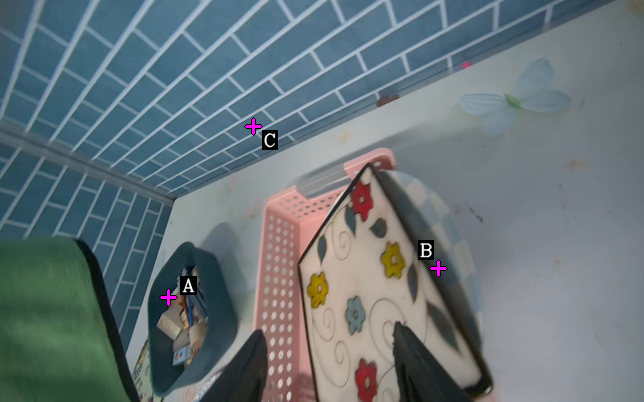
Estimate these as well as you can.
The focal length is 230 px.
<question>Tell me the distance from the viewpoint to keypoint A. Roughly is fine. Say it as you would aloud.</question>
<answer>fifty-one centimetres</answer>
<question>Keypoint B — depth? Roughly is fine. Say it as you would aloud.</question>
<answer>eighteen centimetres</answer>
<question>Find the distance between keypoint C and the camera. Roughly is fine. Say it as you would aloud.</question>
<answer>fifty-two centimetres</answer>
